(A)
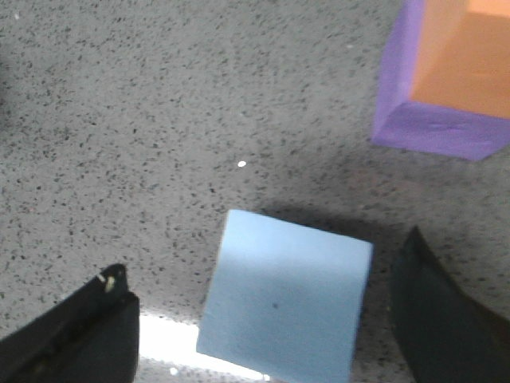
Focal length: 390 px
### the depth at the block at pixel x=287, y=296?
about 15.4cm

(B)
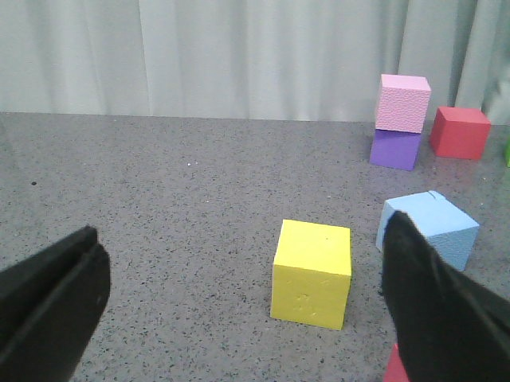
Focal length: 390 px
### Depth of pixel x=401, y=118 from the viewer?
about 52.5cm

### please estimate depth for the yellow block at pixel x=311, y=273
about 30.1cm

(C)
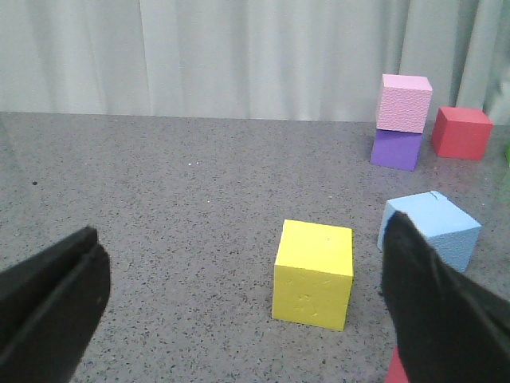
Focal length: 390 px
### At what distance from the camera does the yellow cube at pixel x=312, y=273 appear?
about 30.1cm

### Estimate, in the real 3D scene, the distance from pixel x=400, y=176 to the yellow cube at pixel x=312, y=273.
about 30.3cm

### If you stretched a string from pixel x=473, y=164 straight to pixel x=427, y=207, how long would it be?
about 25.8cm

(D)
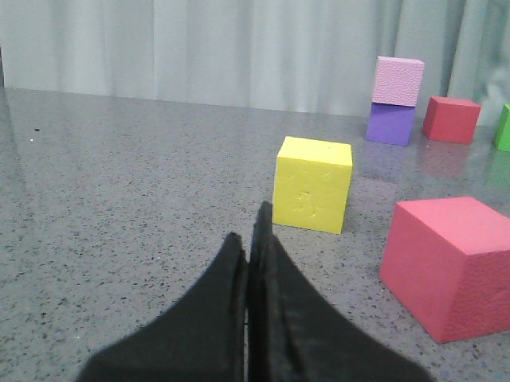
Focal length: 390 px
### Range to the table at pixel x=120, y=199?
about 35.6cm

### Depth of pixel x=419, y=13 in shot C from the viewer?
about 61.6cm

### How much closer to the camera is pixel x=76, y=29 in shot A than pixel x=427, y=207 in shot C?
11.9cm

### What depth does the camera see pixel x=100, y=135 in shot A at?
about 24.1cm

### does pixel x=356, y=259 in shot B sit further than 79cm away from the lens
nope

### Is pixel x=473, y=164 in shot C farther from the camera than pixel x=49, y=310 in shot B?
yep

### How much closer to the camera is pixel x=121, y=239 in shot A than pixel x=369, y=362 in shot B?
7.5cm

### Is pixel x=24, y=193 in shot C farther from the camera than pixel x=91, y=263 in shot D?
yep

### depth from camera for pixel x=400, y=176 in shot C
about 54.9cm

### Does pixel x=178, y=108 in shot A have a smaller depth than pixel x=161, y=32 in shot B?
yep

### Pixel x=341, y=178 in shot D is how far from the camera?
about 30.7cm

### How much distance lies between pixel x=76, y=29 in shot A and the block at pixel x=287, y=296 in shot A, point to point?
about 22.0cm

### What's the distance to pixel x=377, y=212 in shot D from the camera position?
about 37.0cm

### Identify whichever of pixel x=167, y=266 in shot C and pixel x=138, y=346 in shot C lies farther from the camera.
pixel x=167, y=266 in shot C

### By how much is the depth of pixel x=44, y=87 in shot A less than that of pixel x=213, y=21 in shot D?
45.6cm

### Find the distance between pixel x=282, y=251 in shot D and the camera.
about 10.6cm

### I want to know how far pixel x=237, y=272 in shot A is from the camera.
about 15.8cm

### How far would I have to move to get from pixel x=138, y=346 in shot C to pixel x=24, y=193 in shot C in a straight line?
about 29.9cm

